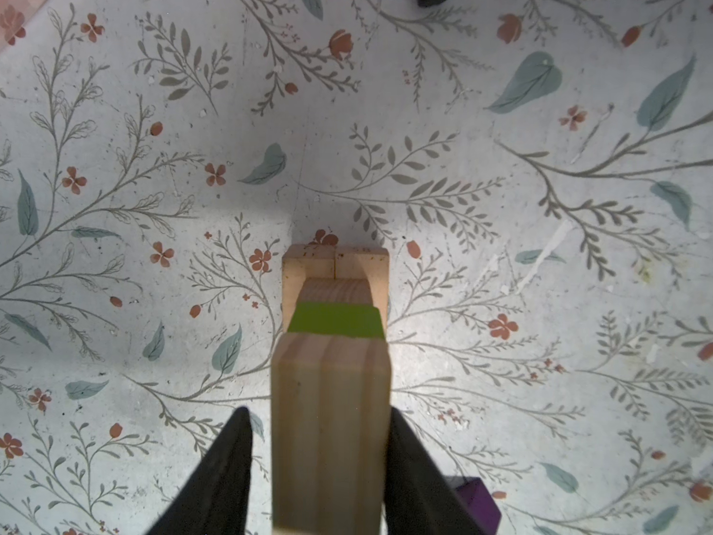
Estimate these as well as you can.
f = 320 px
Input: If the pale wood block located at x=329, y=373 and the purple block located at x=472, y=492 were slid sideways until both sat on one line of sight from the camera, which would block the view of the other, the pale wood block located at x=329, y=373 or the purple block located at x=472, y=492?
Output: the pale wood block
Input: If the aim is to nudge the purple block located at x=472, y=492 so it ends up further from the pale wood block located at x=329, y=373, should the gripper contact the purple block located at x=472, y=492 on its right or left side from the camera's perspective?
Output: left
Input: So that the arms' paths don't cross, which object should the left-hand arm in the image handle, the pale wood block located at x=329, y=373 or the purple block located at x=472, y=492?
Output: the pale wood block
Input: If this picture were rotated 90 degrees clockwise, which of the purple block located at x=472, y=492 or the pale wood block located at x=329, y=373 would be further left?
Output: the purple block
